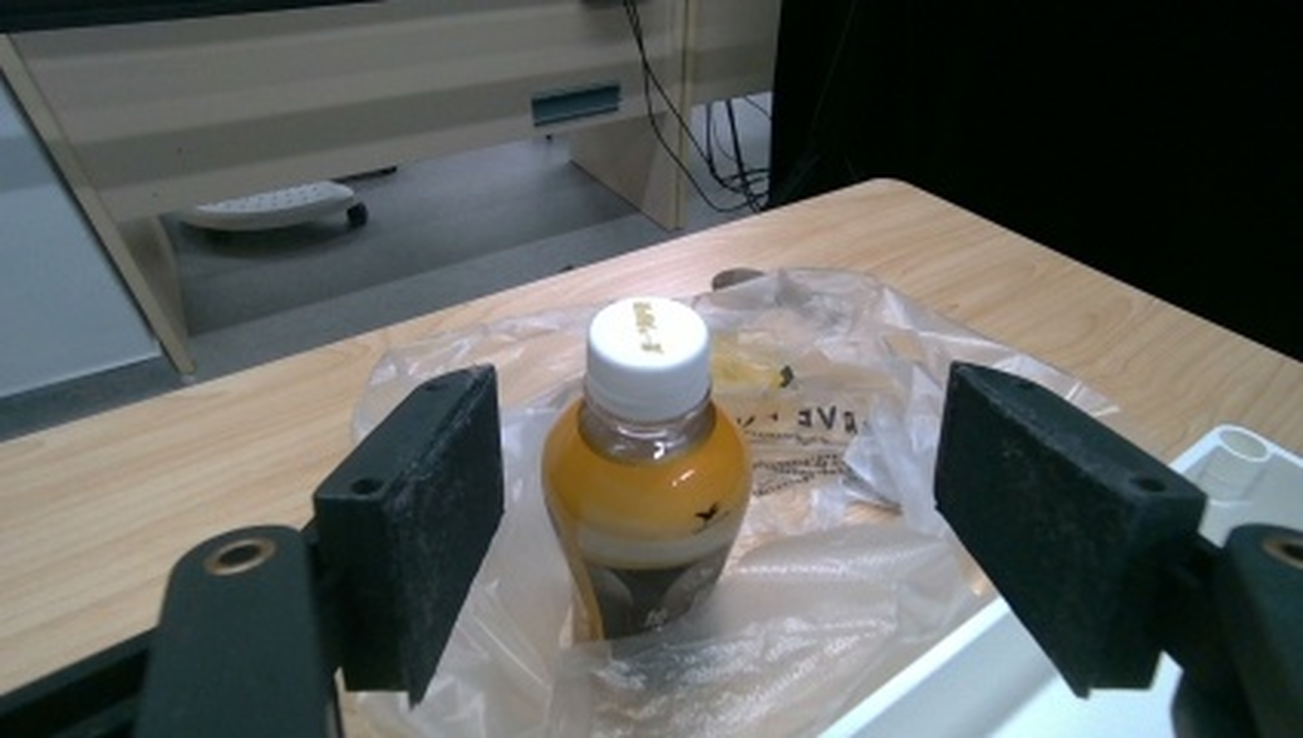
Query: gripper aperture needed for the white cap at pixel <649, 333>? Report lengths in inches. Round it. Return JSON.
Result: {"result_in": 1}
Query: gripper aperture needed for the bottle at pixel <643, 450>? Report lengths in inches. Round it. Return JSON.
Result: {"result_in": 2}
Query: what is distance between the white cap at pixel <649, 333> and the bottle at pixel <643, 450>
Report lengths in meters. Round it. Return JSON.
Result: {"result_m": 0.03}
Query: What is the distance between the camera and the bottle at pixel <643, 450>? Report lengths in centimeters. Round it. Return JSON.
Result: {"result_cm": 16}
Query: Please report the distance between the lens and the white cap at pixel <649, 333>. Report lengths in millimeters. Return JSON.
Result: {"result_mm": 159}
